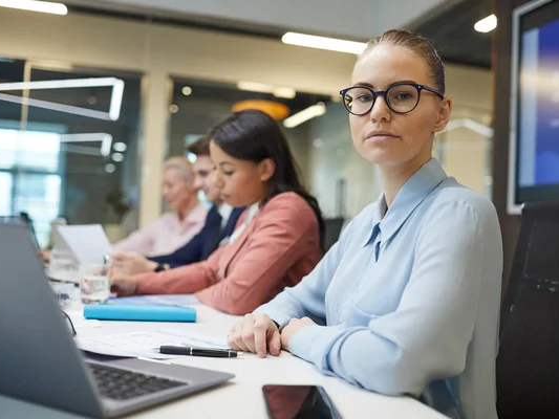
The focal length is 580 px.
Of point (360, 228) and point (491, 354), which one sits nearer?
point (491, 354)

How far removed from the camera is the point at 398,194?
42.6 inches

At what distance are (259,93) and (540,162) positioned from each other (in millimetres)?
3071

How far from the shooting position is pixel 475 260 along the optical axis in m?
0.90

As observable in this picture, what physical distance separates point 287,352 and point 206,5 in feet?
11.8

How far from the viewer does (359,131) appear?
3.69 feet

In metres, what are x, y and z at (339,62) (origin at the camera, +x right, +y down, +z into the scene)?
(0.50, -1.23, 4.88)

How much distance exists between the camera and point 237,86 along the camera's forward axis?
5.31 m

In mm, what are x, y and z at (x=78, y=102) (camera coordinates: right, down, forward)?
(-1725, -921, 5008)

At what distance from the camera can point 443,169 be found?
1.09 m

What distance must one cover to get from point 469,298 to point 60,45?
14.8ft

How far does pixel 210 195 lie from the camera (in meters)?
3.41

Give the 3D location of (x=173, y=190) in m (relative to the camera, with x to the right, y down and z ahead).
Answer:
(-0.71, -0.13, 3.93)

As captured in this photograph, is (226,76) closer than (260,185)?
No

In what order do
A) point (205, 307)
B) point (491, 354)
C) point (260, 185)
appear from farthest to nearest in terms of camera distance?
1. point (260, 185)
2. point (205, 307)
3. point (491, 354)

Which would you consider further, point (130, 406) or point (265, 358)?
point (265, 358)

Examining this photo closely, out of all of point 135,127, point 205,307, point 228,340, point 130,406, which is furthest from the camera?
point 135,127

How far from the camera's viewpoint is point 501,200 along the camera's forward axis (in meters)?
3.10

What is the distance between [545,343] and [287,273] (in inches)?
32.6

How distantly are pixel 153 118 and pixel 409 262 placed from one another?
440cm

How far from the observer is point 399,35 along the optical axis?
1.11 meters

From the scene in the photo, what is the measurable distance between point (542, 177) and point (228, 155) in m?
1.63

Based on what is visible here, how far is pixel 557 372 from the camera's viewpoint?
44.7 inches
